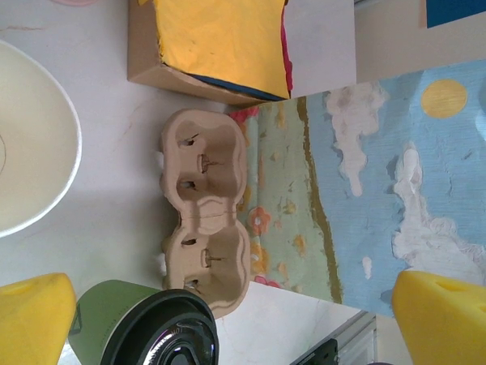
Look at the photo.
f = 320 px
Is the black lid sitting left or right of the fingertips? left
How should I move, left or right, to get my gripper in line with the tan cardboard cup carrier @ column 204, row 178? left
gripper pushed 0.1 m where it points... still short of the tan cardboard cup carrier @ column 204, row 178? yes
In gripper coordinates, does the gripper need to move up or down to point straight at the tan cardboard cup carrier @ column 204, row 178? down
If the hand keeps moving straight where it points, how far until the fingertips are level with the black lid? 0.067 m
